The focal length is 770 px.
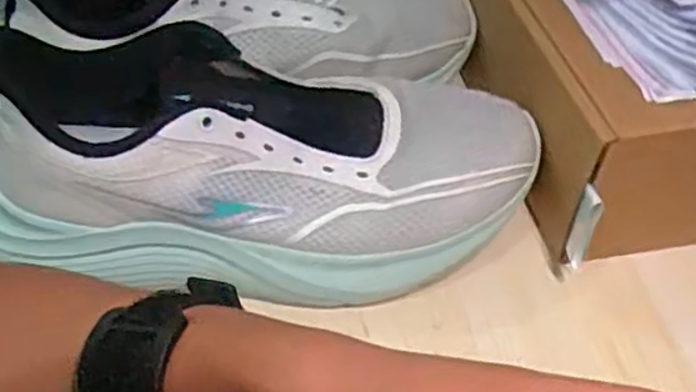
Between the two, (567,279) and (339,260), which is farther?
(567,279)

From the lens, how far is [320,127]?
14.82 inches

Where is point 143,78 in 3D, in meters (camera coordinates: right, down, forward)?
(-0.092, -0.053, 0.344)

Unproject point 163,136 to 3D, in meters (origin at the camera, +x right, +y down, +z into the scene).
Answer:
(-0.080, -0.026, 0.329)

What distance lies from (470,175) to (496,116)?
0.040m

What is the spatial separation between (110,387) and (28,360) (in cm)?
3.9

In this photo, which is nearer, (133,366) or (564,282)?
(133,366)

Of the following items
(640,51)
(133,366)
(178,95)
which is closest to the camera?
(133,366)

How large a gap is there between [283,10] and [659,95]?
192mm

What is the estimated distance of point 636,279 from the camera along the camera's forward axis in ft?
1.334

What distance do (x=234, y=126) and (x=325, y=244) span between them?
0.069 metres

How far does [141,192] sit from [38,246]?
0.202 feet

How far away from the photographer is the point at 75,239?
352 millimetres

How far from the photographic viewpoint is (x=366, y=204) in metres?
0.371

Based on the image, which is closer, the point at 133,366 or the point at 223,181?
the point at 133,366

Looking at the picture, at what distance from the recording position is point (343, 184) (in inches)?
14.77

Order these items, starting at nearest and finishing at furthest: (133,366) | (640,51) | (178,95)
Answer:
(133,366), (178,95), (640,51)

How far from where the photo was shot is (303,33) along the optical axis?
42.7 centimetres

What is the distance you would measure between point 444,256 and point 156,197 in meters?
0.141

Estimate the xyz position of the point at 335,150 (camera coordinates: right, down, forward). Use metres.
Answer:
(-0.006, -0.022, 0.377)

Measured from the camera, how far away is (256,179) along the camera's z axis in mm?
356

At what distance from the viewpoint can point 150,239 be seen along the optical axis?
14.05 inches

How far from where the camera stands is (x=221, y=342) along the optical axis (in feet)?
0.785
